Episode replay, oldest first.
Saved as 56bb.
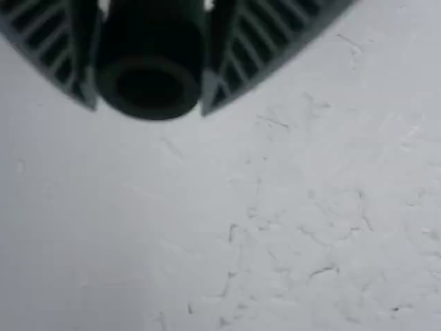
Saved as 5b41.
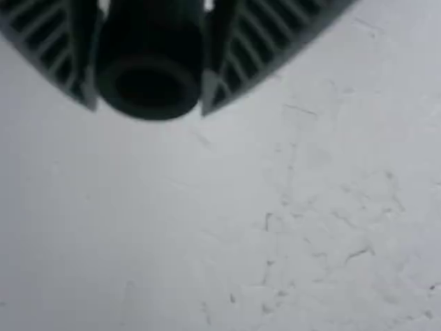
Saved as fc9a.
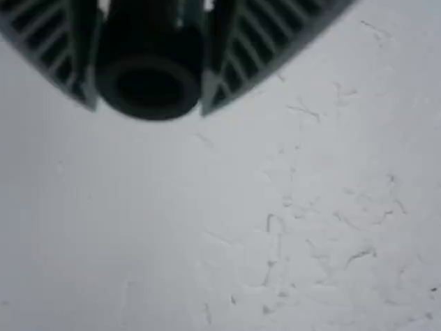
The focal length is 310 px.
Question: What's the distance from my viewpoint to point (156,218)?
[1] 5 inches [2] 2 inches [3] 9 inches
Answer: 3

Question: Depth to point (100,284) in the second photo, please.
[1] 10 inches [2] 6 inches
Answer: 1

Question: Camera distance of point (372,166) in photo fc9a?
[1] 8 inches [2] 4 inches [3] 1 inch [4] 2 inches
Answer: 1

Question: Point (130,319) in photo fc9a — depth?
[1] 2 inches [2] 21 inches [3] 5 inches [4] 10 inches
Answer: 4

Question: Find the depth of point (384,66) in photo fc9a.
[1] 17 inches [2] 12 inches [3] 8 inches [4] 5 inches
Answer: 3

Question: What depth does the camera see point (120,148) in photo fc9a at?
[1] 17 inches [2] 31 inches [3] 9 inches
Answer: 3

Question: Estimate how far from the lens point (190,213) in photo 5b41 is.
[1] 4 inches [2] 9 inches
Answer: 2

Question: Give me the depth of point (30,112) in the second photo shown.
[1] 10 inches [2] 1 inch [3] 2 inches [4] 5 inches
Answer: 1

